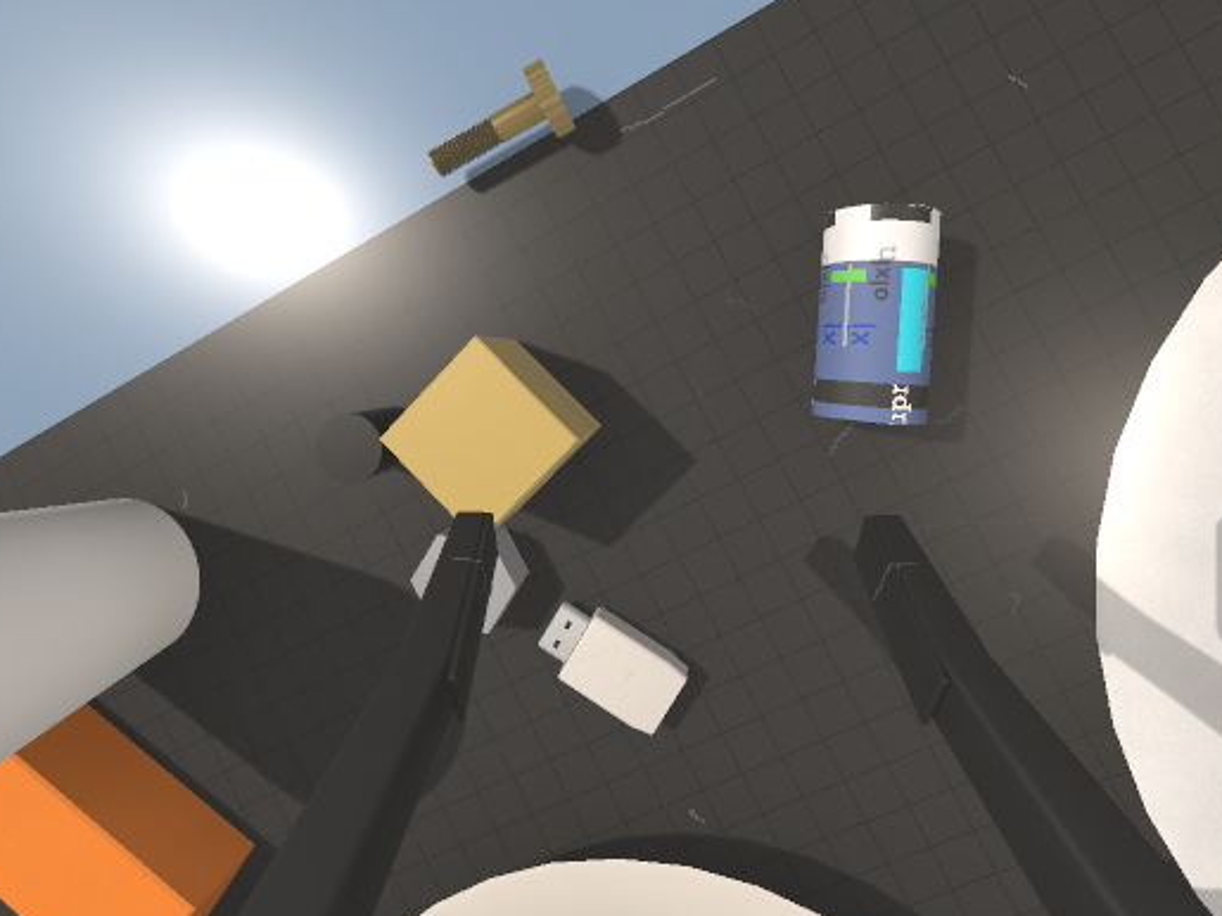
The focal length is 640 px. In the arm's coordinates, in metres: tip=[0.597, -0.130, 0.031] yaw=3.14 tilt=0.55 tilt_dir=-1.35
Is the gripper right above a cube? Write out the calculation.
Cube: at (489, 430)
Spot straight below the gripper: (685, 457)
Offset right in the image ≈ -0.045 m
Offset up in the image ≈ 0.010 m
Image right, in the arm's axes = (cos(yaw), sin(yaw)) = (cos(3.14), sin(3.14)) = (-1.000, 0.002)
Image up, in the arm's axes = (-sin(yaw), cos(yaw)) = (-0.002, -1.000)
Move = offset right × image right + offset up × image up = -0.045 × (-1.000, 0.002) + 0.010 × (-0.002, -1.000) = (0.045, -0.010) m
New position = tip + move = (0.597, -0.130) + (0.045, -0.010) = (0.642, -0.140) m
Distance to move = √(0.045² + (-0.010)²) = 0.046 m
Lined up (within 0.02 m)? 0.046 ≥ 0.02, so no
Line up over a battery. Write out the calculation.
Battery: at (876, 314)
Spot straight below the gripper: (685, 457)
Offset right in the image ≈ 0.043 m
Offset up in the image ≈ 0.038 m
Image right, in the arm's axes = (cos(yaw), sin(yaw)) = (cos(3.14), sin(3.14)) = (-1.000, 0.002)
Image up, in the arm's axes = (-sin(yaw), cos(yaw)) = (-0.002, -1.000)
Move = offset right × image right + offset up × image up = 0.043 × (-1.000, 0.002) + 0.038 × (-0.002, -1.000) = (-0.043, -0.038) m
New position = tip + move = (0.597, -0.130) + (-0.043, -0.038) = (0.554, -0.168) m
Distance to move = √((-0.043)² + (-0.038)²) = 0.057 m
Already lined up (within 0.02 m)? 0.057 ≥ 0.02, so no
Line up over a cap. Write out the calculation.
Cap: at (357, 444)
Spot straight below the gripper: (685, 457)
Offset right in the image ≈ -0.083 m
Offset up in the image ≈ 0.005 m
Image right, in the arm's axes = (cos(yaw), sin(yaw)) = (cos(3.14), sin(3.14)) = (-1.000, 0.002)
Image up, in the arm's axes = (-sin(yaw), cos(yaw)) = (-0.002, -1.000)
Move = offset right × image right + offset up × image up = -0.083 × (-1.000, 0.002) + 0.005 × (-0.002, -1.000) = (0.083, -0.005) m
New position = tip + move = (0.597, -0.130) + (0.083, -0.005) = (0.680, -0.135) m
Distance to move = √(0.083² + (-0.005)²) = 0.083 m
Already lined up (within 0.02 m)? 0.083 ≥ 0.02, so no
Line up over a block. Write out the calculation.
Block: at (91, 838)
Spot straight below the gripper: (685, 457)
Offset right in the image ≈ -0.162 m
Offset up in the image ≈ -0.106 m
Image right, in the arm's axes = (cos(yaw), sin(yaw)) = (cos(3.14), sin(3.14)) = (-1.000, 0.002)
Image up, in the arm's axes = (-sin(yaw), cos(yaw)) = (-0.002, -1.000)
Move = offset right × image right + offset up × image up = -0.162 × (-1.000, 0.002) + (-0.106) × (-0.002, -1.000) = (0.162, 0.106) m
New position = tip + move = (0.597, -0.130) + (0.162, 0.106) = (0.759, -0.024) m
Distance to move = √(0.162² + 0.106²) = 0.194 m
Already lined up (within 0.02 m)? 0.194 ≥ 0.02, so no
